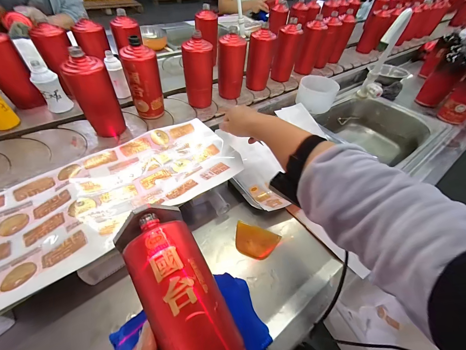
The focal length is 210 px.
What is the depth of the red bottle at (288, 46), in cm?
80.1
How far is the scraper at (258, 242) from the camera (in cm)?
39.8
